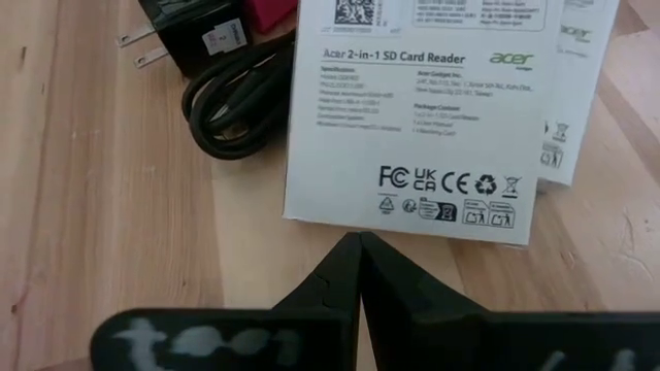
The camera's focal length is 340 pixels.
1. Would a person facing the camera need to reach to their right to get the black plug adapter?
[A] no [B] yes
B
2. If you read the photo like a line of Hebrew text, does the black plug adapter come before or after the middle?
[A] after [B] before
A
